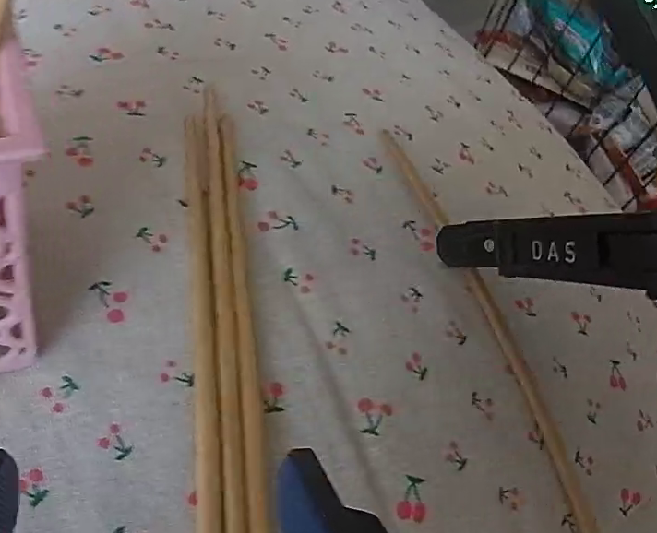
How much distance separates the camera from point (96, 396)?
0.553 feet

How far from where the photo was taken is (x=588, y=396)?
0.26 meters

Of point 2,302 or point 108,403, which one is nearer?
point 2,302

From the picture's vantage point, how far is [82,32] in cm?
27.7

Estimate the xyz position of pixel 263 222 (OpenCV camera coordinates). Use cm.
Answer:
(-2.7, -1.9, 24.1)

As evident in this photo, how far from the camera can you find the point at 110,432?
0.16m

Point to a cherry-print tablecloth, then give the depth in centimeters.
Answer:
(354, 64), 35.4 centimeters

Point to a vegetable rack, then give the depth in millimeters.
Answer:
[570,35], 498 millimeters

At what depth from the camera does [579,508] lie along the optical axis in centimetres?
21.6

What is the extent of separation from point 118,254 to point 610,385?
0.25 metres

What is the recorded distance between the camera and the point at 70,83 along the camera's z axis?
250mm

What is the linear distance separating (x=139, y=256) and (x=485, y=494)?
165mm

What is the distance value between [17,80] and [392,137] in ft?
0.79

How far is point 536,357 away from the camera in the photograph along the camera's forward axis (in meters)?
0.26

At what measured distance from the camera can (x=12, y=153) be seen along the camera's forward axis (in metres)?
0.09

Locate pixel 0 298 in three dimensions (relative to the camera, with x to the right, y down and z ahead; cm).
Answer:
(-8.5, 0.7, 13.0)

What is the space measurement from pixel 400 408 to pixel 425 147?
16.9 centimetres

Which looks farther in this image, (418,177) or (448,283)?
(418,177)

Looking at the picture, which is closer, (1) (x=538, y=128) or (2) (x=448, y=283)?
(2) (x=448, y=283)
